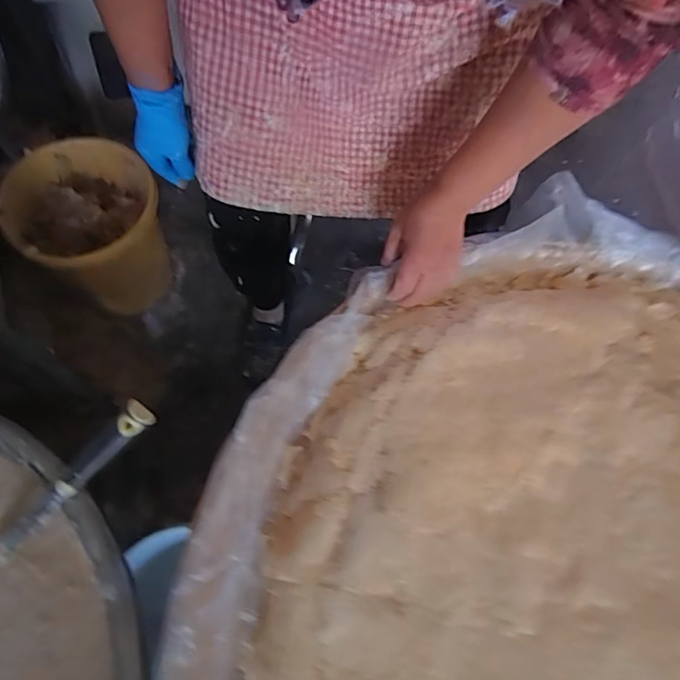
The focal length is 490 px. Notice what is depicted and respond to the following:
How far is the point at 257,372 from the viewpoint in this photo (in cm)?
92.5

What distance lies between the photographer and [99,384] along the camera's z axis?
883 millimetres

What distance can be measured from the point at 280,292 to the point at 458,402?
50.5cm

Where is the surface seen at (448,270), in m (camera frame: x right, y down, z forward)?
(0.114, -0.075, 0.520)

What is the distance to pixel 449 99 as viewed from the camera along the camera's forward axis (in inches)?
21.57

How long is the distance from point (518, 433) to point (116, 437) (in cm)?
39.9

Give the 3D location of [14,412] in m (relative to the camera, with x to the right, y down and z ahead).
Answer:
(-0.483, 0.105, 0.718)

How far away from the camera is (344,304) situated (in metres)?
0.53

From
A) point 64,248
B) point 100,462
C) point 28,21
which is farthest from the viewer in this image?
point 28,21

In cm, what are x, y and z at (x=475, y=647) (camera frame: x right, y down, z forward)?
(12.0, 27.3, 44.9)

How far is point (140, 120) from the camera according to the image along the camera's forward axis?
0.53m

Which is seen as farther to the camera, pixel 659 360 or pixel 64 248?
pixel 64 248

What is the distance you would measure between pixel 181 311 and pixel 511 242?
0.69 metres

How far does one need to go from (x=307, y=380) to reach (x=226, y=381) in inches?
19.58

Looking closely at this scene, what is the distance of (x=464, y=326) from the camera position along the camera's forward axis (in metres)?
0.56

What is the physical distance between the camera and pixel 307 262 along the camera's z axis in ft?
3.31

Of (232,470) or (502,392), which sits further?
(502,392)

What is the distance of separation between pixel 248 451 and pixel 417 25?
43.6cm

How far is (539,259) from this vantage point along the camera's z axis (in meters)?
0.60

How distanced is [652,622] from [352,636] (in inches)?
10.85

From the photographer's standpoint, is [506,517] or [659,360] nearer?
[506,517]

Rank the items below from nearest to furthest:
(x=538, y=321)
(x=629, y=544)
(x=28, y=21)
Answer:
(x=629, y=544) < (x=538, y=321) < (x=28, y=21)

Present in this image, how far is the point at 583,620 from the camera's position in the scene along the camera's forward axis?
46.5 cm
